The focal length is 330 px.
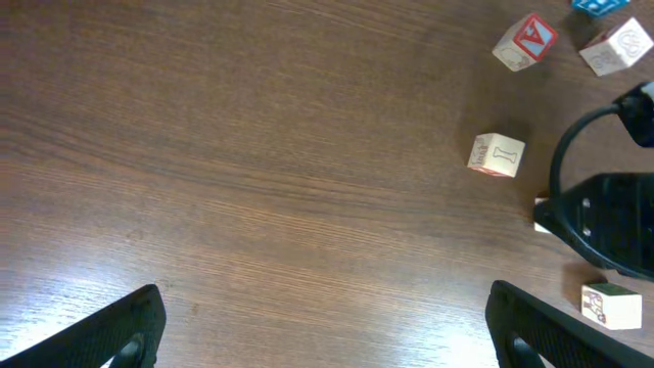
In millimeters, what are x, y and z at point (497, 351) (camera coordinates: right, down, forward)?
(46, 46, 90)

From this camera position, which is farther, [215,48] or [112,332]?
[215,48]

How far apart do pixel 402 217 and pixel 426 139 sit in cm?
7.5

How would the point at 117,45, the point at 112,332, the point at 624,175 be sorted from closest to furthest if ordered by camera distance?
the point at 112,332, the point at 624,175, the point at 117,45

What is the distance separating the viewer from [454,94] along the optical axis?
0.303 meters

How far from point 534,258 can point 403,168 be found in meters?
0.157

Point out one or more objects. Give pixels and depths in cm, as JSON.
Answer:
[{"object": "cube", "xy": [526, 42], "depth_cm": 27.3}]

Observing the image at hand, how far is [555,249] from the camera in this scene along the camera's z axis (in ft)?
1.041

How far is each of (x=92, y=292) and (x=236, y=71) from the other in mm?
236

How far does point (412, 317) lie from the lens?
31.3cm

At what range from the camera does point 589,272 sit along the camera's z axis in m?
0.321

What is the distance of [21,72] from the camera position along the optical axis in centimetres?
28.1

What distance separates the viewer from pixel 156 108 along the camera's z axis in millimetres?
288

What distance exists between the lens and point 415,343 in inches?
12.38

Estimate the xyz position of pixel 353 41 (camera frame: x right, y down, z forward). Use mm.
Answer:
(23, -128, 295)

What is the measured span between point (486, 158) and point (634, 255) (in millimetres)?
114

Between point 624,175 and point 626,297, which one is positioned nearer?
point 624,175

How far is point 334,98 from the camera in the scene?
0.975 feet
